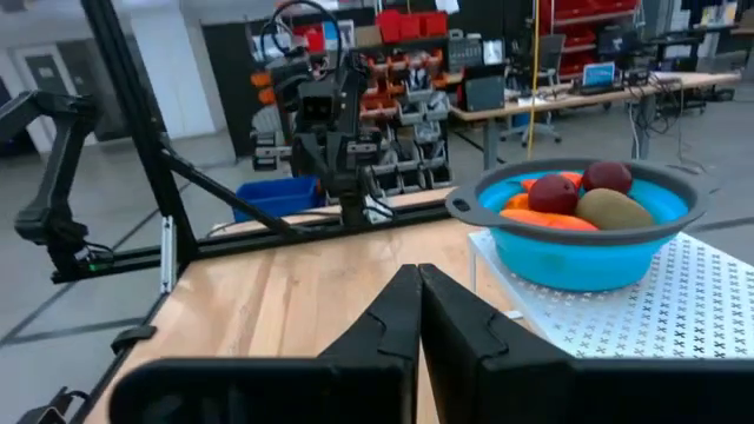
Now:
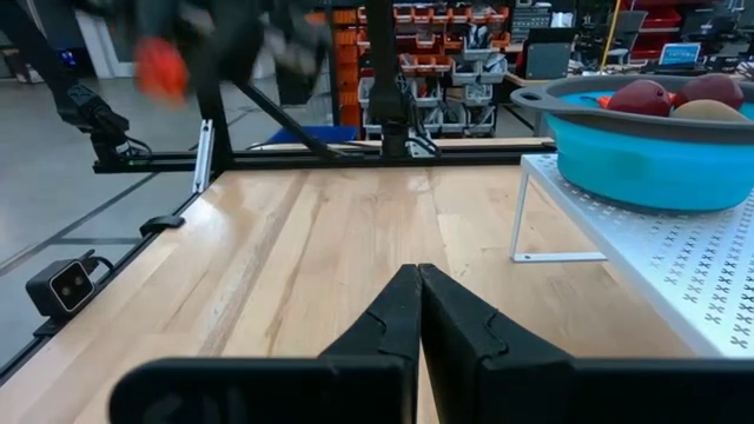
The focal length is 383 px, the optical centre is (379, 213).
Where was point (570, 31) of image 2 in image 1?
[500, 66]
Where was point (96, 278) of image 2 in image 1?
[71, 416]
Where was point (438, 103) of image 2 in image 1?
[391, 144]
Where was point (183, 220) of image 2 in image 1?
[154, 329]
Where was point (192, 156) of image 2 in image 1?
[155, 252]
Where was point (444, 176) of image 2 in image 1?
[404, 238]
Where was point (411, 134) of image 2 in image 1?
[368, 202]
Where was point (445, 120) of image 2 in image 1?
[400, 159]
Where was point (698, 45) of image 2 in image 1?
[612, 64]
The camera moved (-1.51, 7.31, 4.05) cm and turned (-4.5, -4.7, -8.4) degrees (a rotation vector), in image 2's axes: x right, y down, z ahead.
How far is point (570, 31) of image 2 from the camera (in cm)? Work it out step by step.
In image 1: (500, 66)
Lens distortion: small
With the camera's turn undone = (500, 66) rotated by (4.5, 4.7, 8.4) degrees = (564, 48)
Disparity in y = 48 − 31 = 17 px
Pixels from centre = 48 − 213 = -165 px
Depth = (focal length × move down − pixels from centre × move ahead) ÷ disparity = (383 × 7.31 − (-165) × 4.05) ÷ 17 = (2799.73 − (-668.25)) ÷ 17 = 3467.98 ÷ 17 = 204.0 cm
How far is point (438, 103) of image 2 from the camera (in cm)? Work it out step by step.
In image 1: (391, 144)
Lens distortion: small
With the camera's turn undone = (391, 144) rotated by (4.5, 4.7, 8.4) degrees = (435, 117)
Disparity in y = 117 − 103 = 14 px
Pixels from centre = 117 − 213 = -96 px
Depth = (focal length × move down − pixels from centre × move ahead) ÷ disparity = (383 × 7.31 − (-96) × 4.05) ÷ 14 = (2799.73 − (-388.8)) ÷ 14 = 3188.53 ÷ 14 = 227.8 cm
